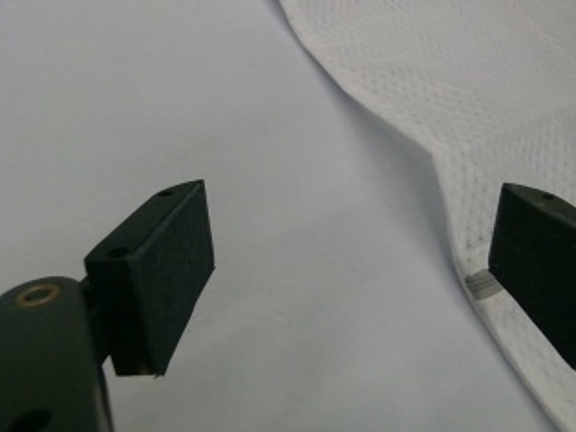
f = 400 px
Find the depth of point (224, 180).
Roughly 192 mm.

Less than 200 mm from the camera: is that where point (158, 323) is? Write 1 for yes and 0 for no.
1

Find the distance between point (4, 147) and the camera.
Around 183 mm.

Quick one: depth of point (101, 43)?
Close to 220 mm.

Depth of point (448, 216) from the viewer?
Maybe 189 mm.

